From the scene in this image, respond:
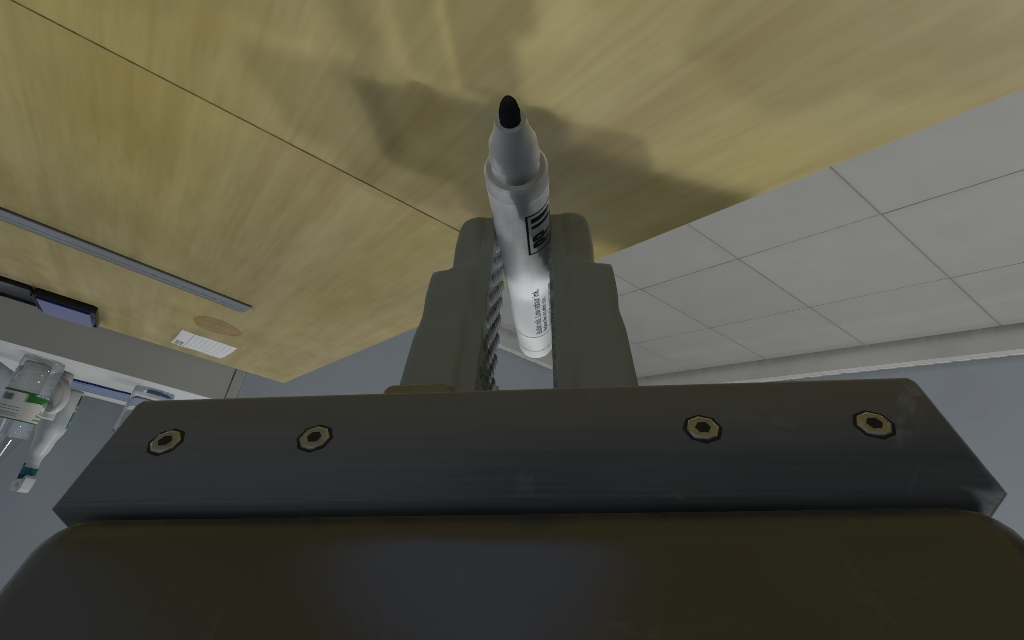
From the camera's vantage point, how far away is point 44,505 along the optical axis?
65.70 inches

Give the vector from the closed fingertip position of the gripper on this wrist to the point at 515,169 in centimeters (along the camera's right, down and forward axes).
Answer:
(-0.3, -1.0, -4.6)

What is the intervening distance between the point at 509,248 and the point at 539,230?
0.011 m

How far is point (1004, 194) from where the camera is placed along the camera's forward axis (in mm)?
1255

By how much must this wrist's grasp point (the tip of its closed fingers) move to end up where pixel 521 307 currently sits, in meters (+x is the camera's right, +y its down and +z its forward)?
(-0.001, 0.017, 0.019)

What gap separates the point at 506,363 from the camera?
2.712 meters

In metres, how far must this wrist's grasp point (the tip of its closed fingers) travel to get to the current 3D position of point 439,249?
0.239

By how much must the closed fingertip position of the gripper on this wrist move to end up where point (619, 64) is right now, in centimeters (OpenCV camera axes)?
(3.7, -7.7, 5.3)

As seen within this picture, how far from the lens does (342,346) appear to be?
0.696 m

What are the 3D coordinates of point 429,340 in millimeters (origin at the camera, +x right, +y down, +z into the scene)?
(-16, 4, 111)

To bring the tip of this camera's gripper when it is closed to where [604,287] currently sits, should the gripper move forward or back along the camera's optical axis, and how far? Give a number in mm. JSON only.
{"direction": "back", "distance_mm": 41}

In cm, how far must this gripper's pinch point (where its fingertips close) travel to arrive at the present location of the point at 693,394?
9.5

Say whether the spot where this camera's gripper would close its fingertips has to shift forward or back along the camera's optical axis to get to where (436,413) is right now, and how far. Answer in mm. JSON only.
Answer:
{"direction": "back", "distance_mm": 86}

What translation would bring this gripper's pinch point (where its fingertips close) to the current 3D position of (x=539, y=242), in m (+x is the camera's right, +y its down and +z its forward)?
(0.003, 0.002, -0.018)

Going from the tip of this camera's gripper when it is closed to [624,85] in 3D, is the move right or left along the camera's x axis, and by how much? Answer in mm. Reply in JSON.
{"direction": "right", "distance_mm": 41}

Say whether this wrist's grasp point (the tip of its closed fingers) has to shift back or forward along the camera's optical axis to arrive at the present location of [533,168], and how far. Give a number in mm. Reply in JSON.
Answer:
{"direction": "back", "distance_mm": 44}

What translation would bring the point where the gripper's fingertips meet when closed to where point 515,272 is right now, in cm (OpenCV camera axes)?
(-0.3, 0.8, -0.4)

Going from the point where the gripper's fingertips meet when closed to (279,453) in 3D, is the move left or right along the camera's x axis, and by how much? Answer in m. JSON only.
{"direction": "left", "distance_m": 0.034}

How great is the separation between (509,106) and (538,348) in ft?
0.410
